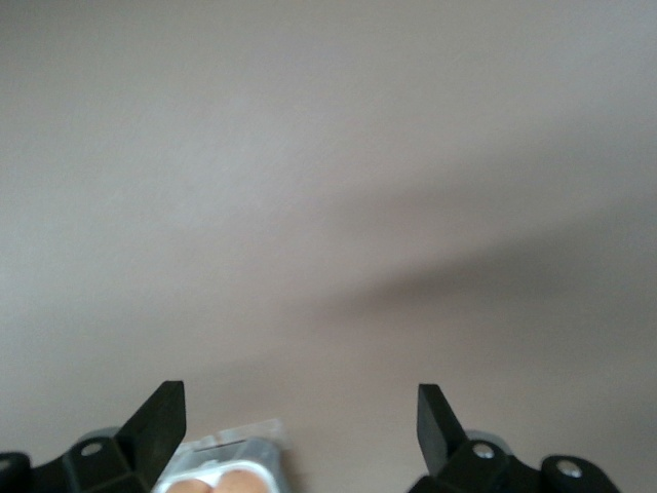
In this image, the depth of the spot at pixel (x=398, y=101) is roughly 0.276 meters.
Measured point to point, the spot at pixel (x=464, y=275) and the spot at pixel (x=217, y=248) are 0.190 meters apart.
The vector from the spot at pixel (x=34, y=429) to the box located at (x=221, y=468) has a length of 0.191 meters.
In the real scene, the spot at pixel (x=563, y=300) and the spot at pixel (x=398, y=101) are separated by 0.188 meters, point to point.
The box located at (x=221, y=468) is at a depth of 0.315 meters.
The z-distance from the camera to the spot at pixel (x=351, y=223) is 0.296 meters.
